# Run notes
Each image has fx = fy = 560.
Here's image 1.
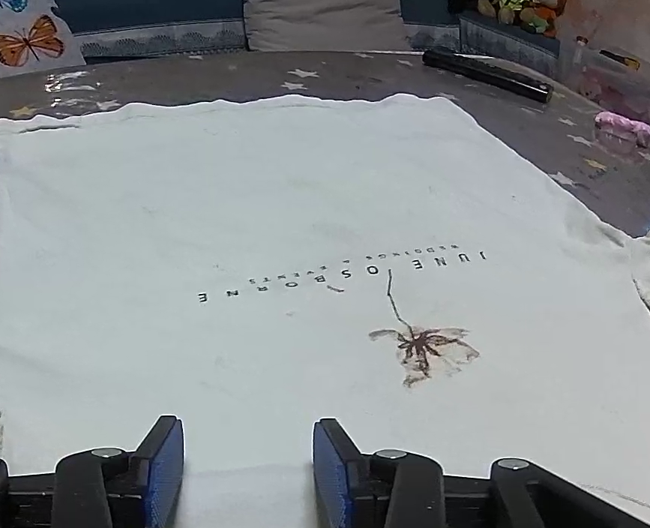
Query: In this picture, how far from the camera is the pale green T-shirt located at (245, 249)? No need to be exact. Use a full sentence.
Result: The depth of the pale green T-shirt located at (245, 249) is 27 cm.
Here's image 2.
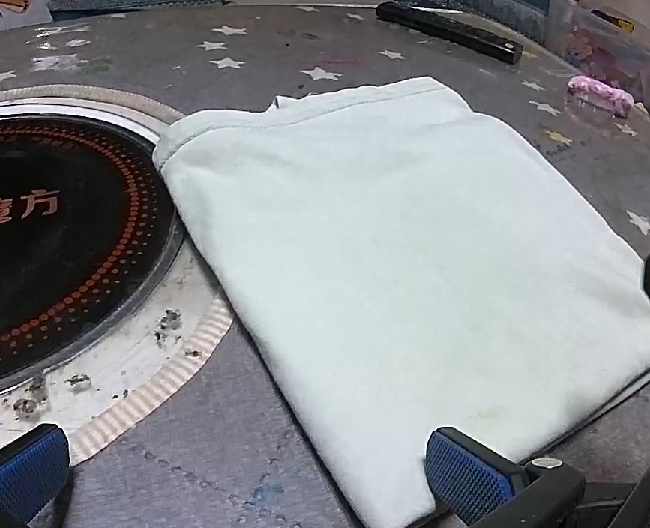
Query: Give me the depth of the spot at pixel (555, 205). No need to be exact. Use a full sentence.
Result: The spot at pixel (555, 205) has a depth from the camera of 25 cm.
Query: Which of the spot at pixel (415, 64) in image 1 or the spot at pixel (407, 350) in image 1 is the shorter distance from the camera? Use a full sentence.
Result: The nearer to the camera, of the spot at pixel (415, 64) in image 1 and the spot at pixel (407, 350) in image 1, is the spot at pixel (407, 350) in image 1.
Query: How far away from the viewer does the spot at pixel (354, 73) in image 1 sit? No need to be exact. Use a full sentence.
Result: The distance between the lens and the spot at pixel (354, 73) in image 1 is 57 cm.
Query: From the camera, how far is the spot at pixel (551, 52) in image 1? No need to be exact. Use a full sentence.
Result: The picture puts the spot at pixel (551, 52) in image 1 at a depth of 166 cm.
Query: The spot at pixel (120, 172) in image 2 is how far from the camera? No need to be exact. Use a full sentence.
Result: In camera coordinates, the spot at pixel (120, 172) in image 2 has a depth of 28 cm.
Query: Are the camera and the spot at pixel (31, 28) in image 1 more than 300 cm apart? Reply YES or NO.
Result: NO
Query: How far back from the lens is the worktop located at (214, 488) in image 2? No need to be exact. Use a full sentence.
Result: Looking through the camera, the worktop located at (214, 488) in image 2 is about 15 cm away.
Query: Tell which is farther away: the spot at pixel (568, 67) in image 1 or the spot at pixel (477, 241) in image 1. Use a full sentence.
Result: Between the spot at pixel (568, 67) in image 1 and the spot at pixel (477, 241) in image 1, the one lying at greater depth is the spot at pixel (568, 67) in image 1.
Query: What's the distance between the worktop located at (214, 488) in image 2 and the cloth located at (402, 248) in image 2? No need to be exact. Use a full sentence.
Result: The straight-line distance between the worktop located at (214, 488) in image 2 and the cloth located at (402, 248) in image 2 is 12 cm.
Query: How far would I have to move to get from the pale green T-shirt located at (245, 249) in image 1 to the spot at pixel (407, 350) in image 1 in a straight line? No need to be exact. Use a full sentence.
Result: Measured in 3D, the distance from the pale green T-shirt located at (245, 249) in image 1 to the spot at pixel (407, 350) in image 1 is 10 cm.
